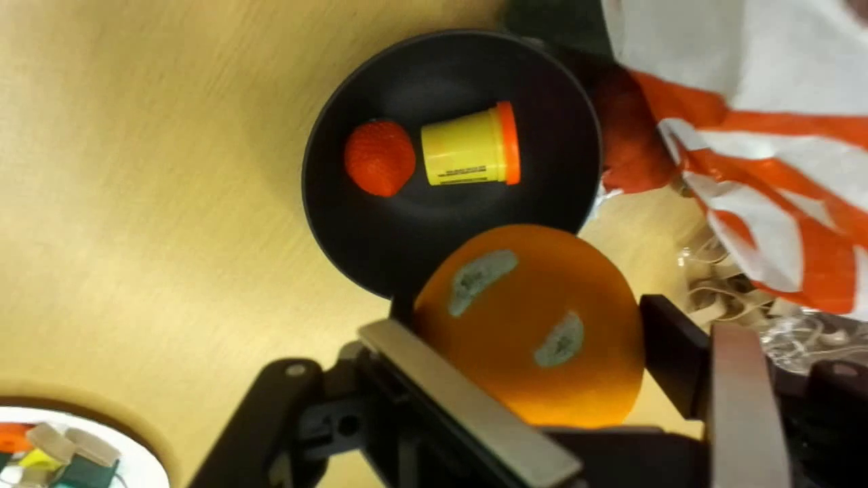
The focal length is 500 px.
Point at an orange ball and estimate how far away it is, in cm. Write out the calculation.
Location: (529, 325)
Edge pixels: (451, 253), (637, 393)
Span in the image = sqrt((637 - 451)^2 + (393 - 253)^2) = 233 px
Physical span: about 6.8 cm
Depth = focal length * physical span / span in the image = 500 * 6.8 / 233 = 14.6 cm
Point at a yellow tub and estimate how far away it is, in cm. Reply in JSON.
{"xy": [465, 148], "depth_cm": 29.5}
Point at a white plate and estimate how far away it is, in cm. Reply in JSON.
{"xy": [138, 468], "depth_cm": 47.0}
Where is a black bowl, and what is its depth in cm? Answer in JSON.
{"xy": [434, 244], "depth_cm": 34.7}
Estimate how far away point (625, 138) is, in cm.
28.7
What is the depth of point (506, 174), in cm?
30.1
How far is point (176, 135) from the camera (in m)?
0.31
